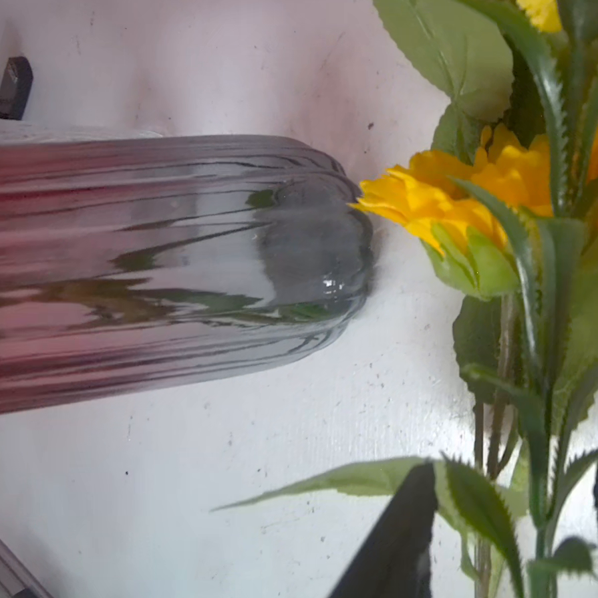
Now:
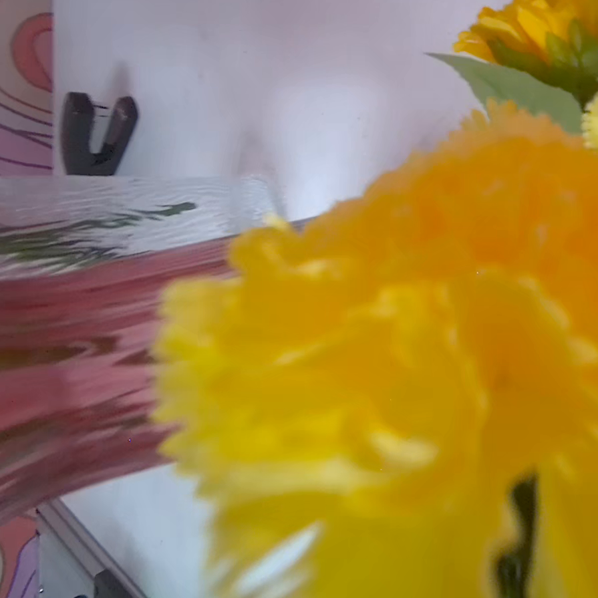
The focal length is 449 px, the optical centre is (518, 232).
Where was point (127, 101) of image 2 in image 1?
[19, 61]
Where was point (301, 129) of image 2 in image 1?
[195, 68]
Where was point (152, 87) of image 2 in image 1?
[43, 43]
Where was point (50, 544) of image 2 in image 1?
out of view
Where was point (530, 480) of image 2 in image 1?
moved
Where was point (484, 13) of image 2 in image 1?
out of view
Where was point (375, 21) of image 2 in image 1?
out of view
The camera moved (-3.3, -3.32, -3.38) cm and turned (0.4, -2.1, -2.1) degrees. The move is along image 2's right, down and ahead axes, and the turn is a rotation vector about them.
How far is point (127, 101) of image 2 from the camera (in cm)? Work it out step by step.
Match in image 1: (19, 61)
Lens distortion: small, but non-square pixels can throw off triangulation
Estimated depth ≈ 45.0 cm
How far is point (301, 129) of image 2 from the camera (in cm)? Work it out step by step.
Match in image 1: (195, 68)
Lens distortion: small, but non-square pixels can throw off triangulation
Estimated depth ≈ 33.1 cm
